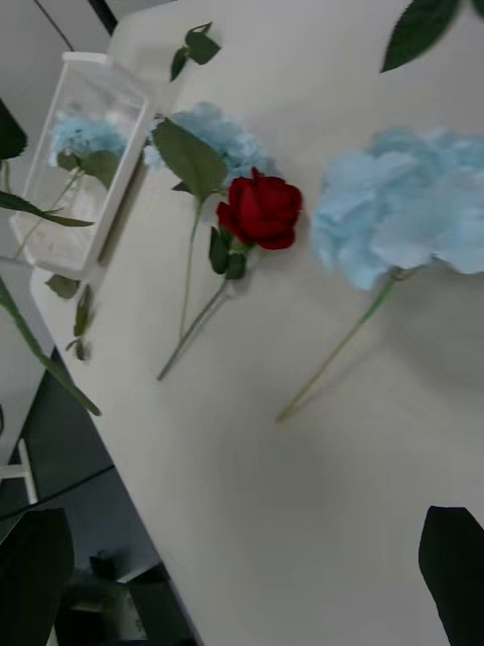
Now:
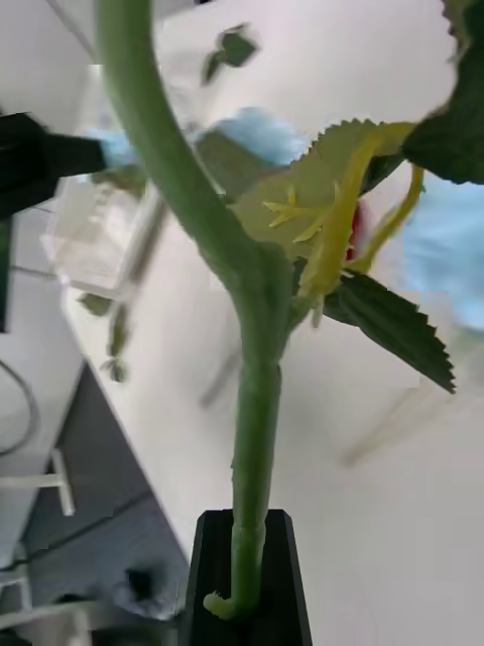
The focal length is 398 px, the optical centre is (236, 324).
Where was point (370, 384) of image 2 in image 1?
[301, 351]
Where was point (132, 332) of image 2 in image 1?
[96, 312]
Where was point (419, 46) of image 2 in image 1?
[354, 58]
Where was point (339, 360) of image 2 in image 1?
[276, 332]
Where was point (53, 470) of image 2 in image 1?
[19, 461]
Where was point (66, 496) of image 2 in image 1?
[29, 486]
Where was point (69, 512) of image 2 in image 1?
[32, 501]
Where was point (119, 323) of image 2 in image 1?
[85, 305]
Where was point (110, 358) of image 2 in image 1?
[75, 339]
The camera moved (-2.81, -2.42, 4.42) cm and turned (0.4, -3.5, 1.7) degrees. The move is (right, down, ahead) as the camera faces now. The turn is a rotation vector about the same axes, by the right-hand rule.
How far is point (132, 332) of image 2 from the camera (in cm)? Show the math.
Same point in image 1: (96, 312)
Lens distortion: small
With the camera's turn undone = (96, 312) rotated by (-0.4, 3.5, -1.7) degrees = (123, 319)
Disparity in y = 319 − 332 = -13 px
Pixels from centre = 319 − 324 = -5 px
Depth = (focal length × move down − pixels from centre × move ahead) / disparity = (398 × (-2.42) − (-5) × 4.42) / (-13) = (-963.16 − (-22.1)) / (-13) = -941.06 / (-13) = 72.4 cm
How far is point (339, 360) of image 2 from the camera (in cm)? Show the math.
Same point in image 1: (276, 332)
Lens distortion: small
With the camera's turn undone = (276, 332) rotated by (-0.4, 3.5, -1.7) degrees = (301, 333)
Disparity in x = 301 − 339 = -38 px
Pixels from centre = 301 − 236 = 65 px
Depth = (focal length × move right − pixels from centre × move ahead) / disparity = (398 × (-2.81) − 65 × 4.42) / (-38) = (-1118.38 − 287.3) / (-38) = -1405.68 / (-38) = 37.0 cm
